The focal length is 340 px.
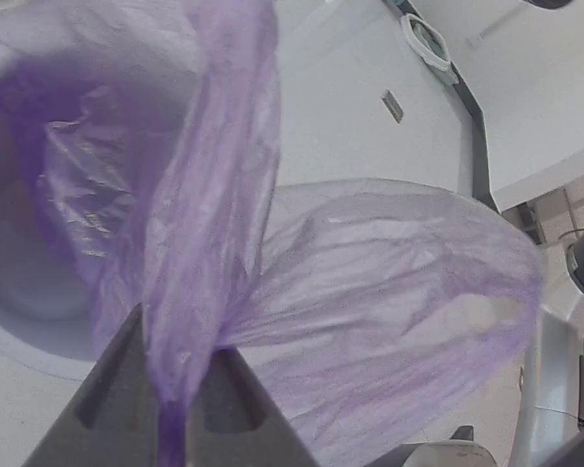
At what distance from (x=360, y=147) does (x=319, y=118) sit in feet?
0.563

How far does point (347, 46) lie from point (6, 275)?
50.44 inches

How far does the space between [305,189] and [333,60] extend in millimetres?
562

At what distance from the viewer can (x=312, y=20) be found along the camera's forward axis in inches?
41.17

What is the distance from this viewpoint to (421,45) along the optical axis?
1921mm

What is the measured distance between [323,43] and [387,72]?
46.1 centimetres

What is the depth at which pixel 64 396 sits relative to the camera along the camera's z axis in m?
0.326

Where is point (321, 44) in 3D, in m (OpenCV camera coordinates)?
(0.128, -0.595, 1.022)

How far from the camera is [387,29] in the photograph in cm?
170.6

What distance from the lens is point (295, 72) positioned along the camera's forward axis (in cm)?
84.6

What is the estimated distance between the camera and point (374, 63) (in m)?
1.318

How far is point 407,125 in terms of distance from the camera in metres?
1.332

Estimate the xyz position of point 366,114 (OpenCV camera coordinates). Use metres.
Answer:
(0.251, -0.361, 1.074)

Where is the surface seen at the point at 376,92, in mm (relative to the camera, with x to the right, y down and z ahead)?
(332, -487, 1207)

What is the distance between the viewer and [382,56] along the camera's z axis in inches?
56.44

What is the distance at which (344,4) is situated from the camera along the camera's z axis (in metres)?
1.374

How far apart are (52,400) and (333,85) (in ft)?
3.264

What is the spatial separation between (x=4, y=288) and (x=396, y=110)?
4.385 feet
